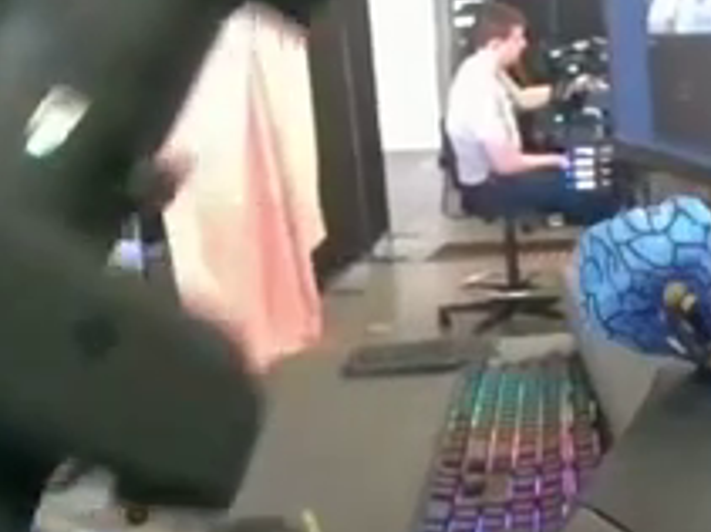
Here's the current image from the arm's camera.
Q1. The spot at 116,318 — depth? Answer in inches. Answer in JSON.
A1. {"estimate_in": 6.0}

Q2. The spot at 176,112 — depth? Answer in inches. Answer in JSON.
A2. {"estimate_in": 9.4}

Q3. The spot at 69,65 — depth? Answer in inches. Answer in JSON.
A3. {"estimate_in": 8.7}

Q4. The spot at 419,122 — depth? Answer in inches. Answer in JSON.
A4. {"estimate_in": 202.6}

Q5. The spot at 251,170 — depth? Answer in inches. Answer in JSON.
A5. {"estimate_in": 159.1}

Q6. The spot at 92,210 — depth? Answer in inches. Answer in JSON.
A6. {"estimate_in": 8.6}

